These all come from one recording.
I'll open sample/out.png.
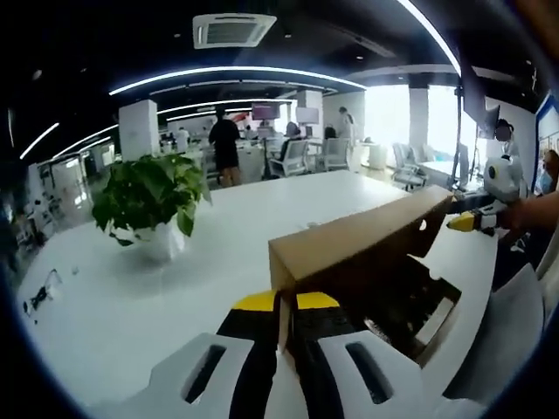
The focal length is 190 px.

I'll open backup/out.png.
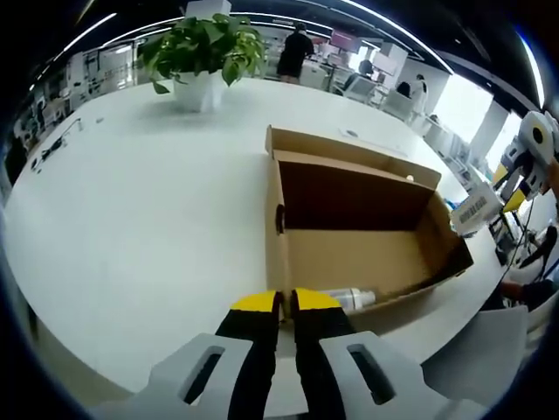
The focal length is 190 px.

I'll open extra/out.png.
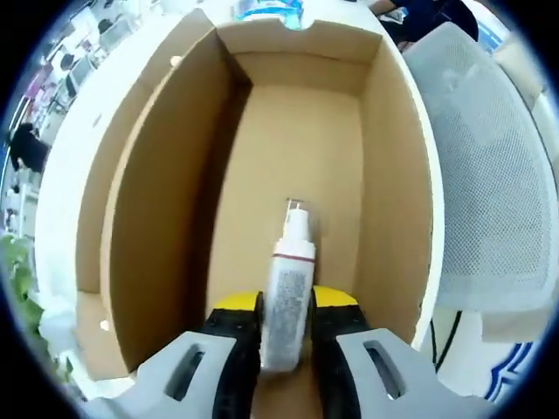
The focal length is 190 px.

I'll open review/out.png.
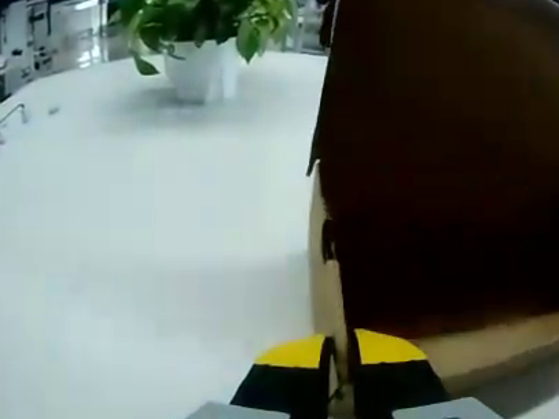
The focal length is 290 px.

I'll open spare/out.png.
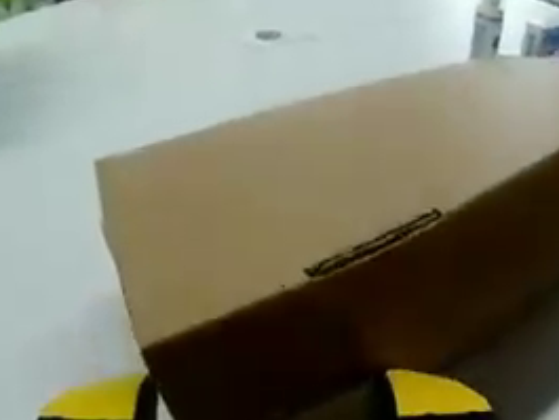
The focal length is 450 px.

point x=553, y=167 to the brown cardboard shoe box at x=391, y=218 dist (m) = 0.07
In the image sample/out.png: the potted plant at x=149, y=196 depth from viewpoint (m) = 0.32
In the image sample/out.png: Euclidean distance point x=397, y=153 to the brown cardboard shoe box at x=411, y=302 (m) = 3.08
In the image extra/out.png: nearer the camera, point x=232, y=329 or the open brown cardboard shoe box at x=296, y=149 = point x=232, y=329
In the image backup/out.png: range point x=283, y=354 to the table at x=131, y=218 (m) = 0.26
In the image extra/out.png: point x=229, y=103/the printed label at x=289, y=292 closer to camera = printed label at x=289, y=292
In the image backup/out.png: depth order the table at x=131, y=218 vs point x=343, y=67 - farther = point x=343, y=67
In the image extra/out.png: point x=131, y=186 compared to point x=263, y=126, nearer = point x=131, y=186
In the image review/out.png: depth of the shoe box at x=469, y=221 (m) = 0.22
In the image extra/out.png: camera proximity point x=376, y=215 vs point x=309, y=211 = point x=376, y=215
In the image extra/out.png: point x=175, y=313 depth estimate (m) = 0.12
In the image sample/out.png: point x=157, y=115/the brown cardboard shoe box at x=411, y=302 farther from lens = point x=157, y=115
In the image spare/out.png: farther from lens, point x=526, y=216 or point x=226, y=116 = point x=226, y=116
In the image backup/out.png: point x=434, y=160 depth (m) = 0.66
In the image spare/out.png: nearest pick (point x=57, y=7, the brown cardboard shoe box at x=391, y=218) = brown cardboard shoe box at x=391, y=218
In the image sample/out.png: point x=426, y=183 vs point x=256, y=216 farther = point x=426, y=183
